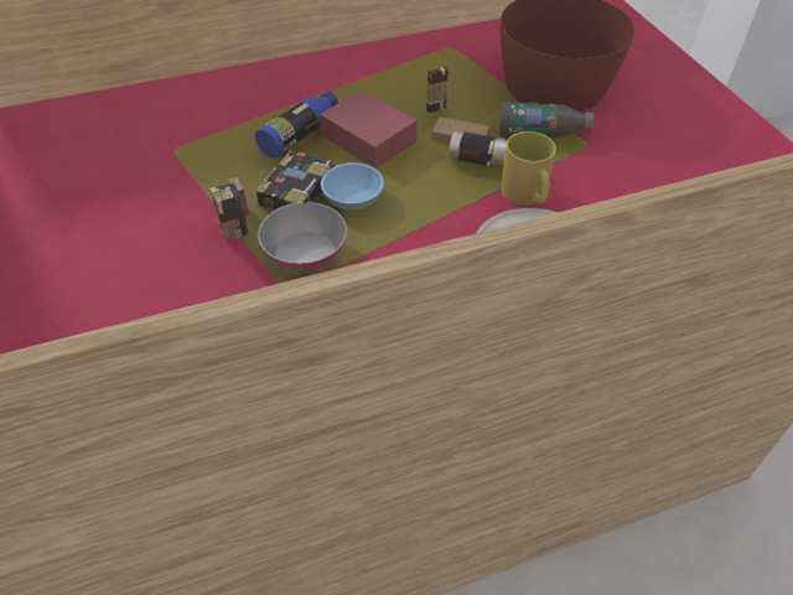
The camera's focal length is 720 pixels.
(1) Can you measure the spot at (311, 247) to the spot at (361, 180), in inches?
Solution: 6.3
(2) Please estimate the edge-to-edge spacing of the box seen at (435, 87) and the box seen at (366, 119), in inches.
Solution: 3.0
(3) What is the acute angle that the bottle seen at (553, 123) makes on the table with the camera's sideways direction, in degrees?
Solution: 4
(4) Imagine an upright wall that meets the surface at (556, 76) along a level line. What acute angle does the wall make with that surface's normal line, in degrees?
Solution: 81
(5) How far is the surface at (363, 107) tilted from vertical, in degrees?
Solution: 90
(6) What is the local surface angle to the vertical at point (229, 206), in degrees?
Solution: 1
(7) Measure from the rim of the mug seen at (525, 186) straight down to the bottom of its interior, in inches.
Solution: 3.2
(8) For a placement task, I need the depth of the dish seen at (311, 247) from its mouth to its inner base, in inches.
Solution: 1.6
